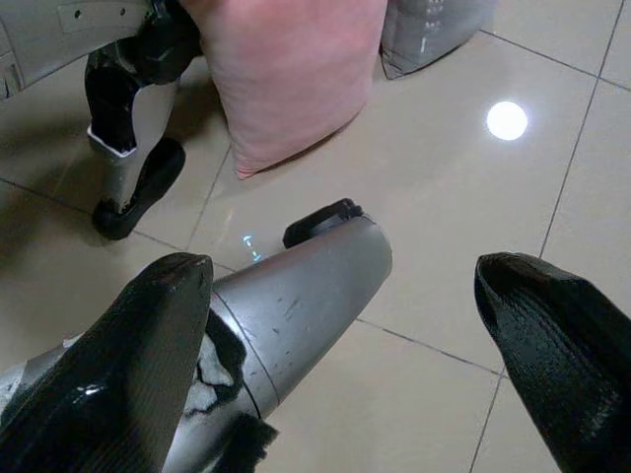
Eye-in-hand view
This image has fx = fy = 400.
1. How far away from the viewer does the spot at (517, 107) sit? Measure in centimetres.
69.6
2. How far away does the spot at (517, 91) sit from the point where this was shot? Measure in centimetres.
70.0
3. Measure the straight-line distance from the spot at (467, 22) to the spot at (517, 91). Measure in centimetres.
16.7
4. Looking at this photo, what's the depth of the spot at (222, 409)? Measure in centimetres.
15.9
5. Identify the one closer to the camera: the spot at (226, 51) or the spot at (325, 279).
spot at (325, 279)
